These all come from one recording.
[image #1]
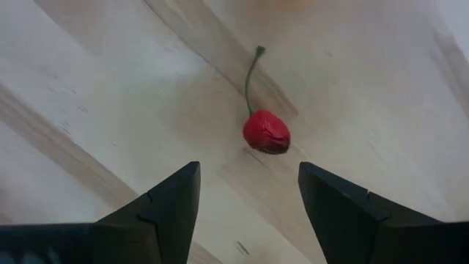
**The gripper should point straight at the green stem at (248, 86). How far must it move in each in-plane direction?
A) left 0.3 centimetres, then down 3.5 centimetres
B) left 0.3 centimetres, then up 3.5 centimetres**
B) left 0.3 centimetres, then up 3.5 centimetres

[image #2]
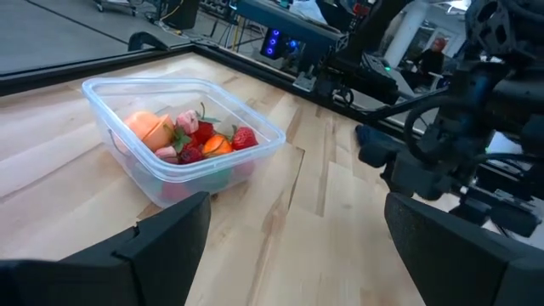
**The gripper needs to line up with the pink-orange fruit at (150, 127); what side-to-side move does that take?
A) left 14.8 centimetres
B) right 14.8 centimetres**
A) left 14.8 centimetres

